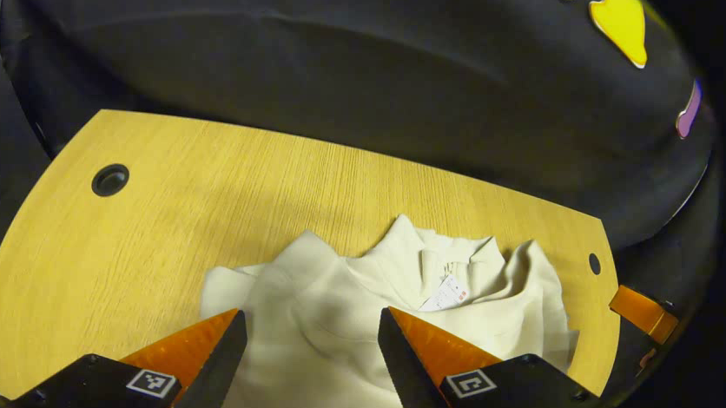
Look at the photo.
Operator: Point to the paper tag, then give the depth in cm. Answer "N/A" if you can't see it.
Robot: 445,292, 29.4 centimetres
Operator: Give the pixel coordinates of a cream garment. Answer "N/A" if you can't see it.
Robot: 320,346
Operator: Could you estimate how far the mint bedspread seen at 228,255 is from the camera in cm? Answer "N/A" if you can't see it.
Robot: N/A
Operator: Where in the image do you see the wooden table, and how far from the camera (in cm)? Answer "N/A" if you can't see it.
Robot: 129,251, 20.5 centimetres
